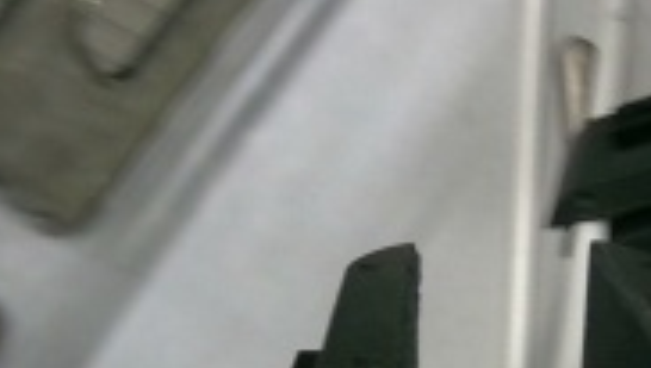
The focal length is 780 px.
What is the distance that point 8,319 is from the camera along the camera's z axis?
211 mm

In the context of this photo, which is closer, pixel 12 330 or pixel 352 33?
pixel 12 330

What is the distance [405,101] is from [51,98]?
9.5 centimetres

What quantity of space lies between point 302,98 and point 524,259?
0.078 m

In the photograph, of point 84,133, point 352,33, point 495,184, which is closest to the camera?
point 84,133

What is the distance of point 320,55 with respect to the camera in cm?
23.5

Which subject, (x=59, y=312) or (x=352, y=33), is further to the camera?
(x=352, y=33)

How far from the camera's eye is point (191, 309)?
0.209 metres

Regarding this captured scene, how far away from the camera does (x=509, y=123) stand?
223 mm

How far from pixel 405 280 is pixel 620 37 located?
17.0 centimetres

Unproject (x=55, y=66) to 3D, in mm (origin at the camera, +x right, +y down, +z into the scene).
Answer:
(-55, -24, 174)

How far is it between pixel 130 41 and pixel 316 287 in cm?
7.6

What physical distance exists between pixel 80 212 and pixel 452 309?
10.0 cm

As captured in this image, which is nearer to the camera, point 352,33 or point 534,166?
point 534,166

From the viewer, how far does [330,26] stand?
0.238 meters

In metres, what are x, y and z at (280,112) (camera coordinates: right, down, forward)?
(-0.012, -0.020, 0.229)

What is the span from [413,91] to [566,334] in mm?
83

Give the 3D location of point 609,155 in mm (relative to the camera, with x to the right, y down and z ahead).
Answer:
(53, -5, 140)

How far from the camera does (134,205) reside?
0.221 metres

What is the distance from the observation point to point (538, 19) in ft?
0.770

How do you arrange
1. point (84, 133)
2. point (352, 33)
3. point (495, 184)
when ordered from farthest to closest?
point (352, 33) → point (495, 184) → point (84, 133)

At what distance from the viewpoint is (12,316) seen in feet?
0.694

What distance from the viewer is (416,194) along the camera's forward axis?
21.6cm
